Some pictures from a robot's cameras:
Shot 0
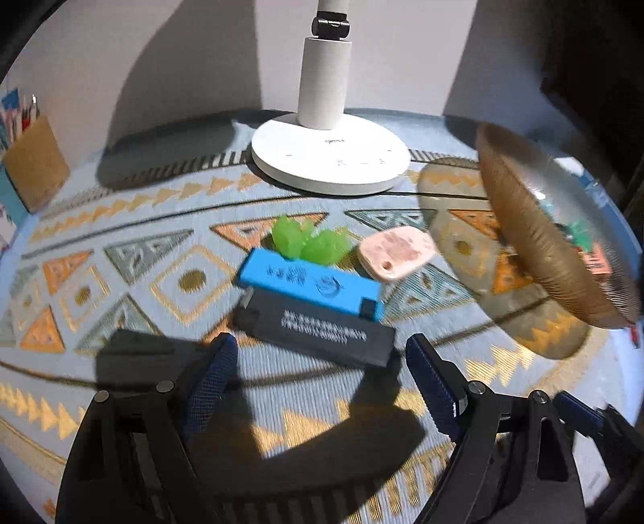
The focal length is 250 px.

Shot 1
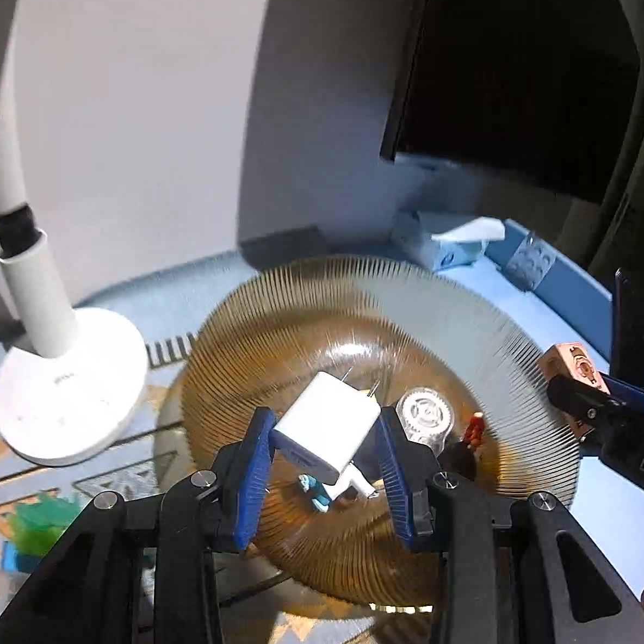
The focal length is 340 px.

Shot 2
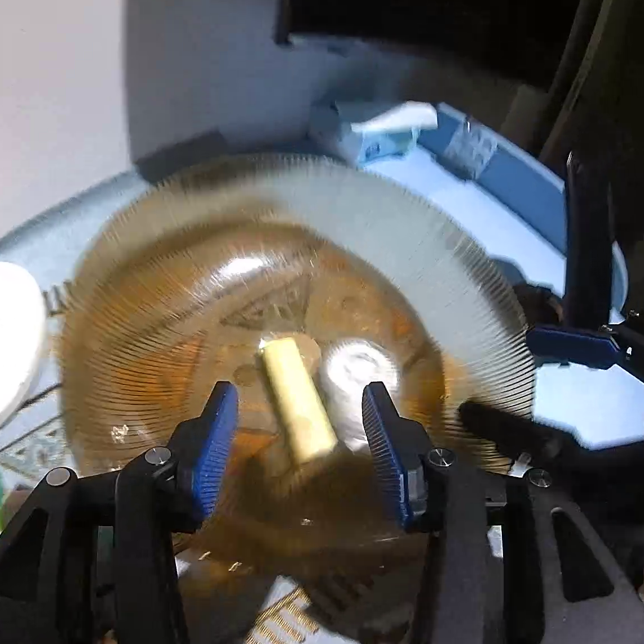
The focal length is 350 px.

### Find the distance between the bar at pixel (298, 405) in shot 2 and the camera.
Somewhere near 20cm.

